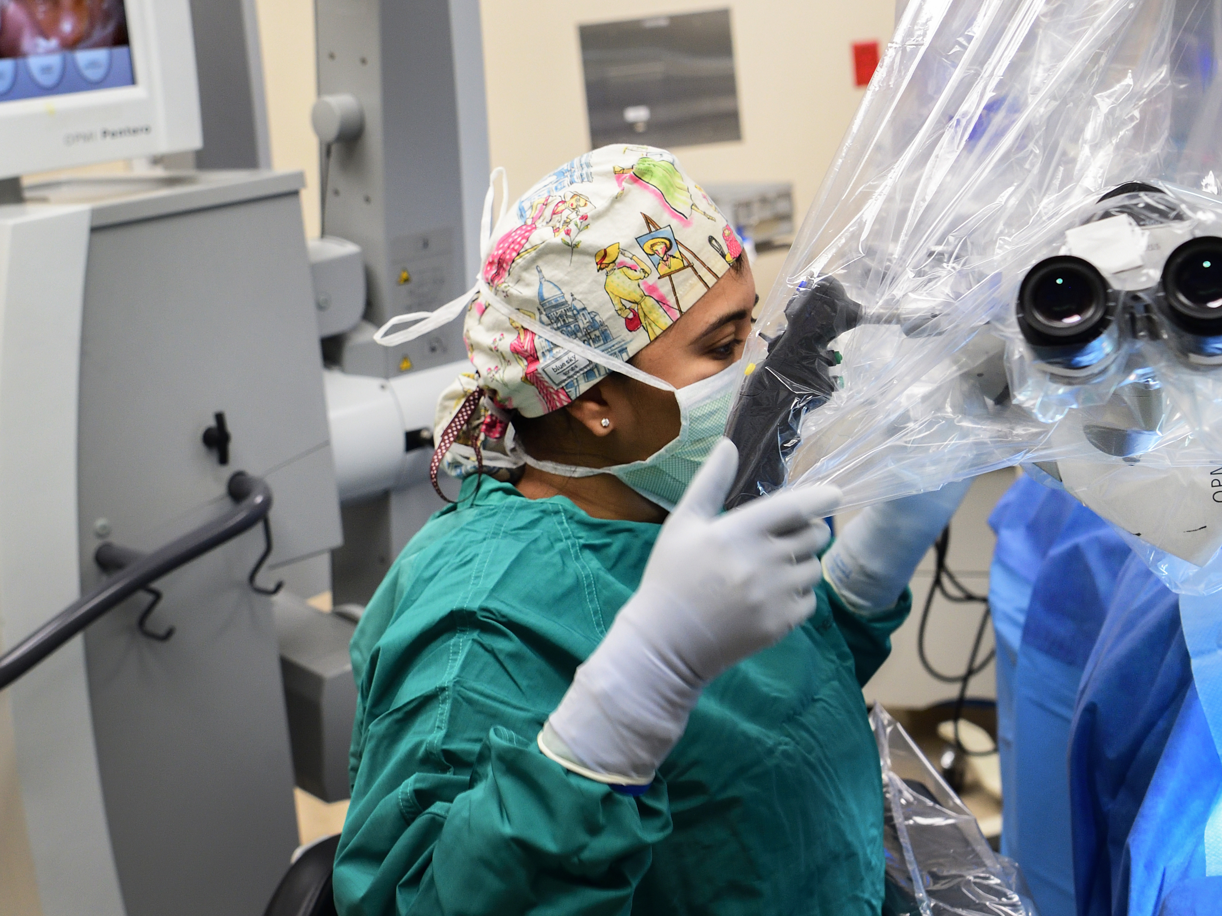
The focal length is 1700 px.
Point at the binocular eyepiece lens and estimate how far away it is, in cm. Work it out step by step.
Position in the image: (1067, 314)
Endpoints: (1049, 258), (1085, 370)
Span in the image = √((1085 - 1049)² + (370 - 258)²) = 118 px
Real span ≈ 5.7 cm
Distance from the camera = focal length × real span / span in the image = 1700 × 5.7 / 118 = 82.1 cm
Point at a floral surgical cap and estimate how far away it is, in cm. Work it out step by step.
Position in the image: (580, 288)
Endpoints: (439, 458), (682, 170)
Span in the image = √((682 - 439)² + (458 - 170)²) = 377 px
Real span ≈ 23.2 cm
Distance from the camera = focal length × real span / span in the image = 1700 × 23.2 / 377 = 104.6 cm
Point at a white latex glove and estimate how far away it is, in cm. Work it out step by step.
Position in the image: (692, 620)
Endpoints: (573, 771), (817, 485)
Span in the image = √((817 - 573)² + (771 - 485)²) = 376 px
Real span ≈ 19.4 cm
Distance from the camera = focal length × real span / span in the image = 1700 × 19.4 / 376 = 87.7 cm
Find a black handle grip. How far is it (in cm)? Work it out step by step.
Position in the image: (786, 388)
Endpoints: (733, 506), (836, 280)
Span in the image = √((836 - 733)² + (506 - 280)²) = 248 px
Real span ≈ 13.7 cm
Distance from the camera = focal length × real span / span in the image = 1700 × 13.7 / 248 = 93.9 cm
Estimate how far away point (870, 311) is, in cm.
93.8
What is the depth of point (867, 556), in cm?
118.9
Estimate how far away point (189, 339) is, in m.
1.53
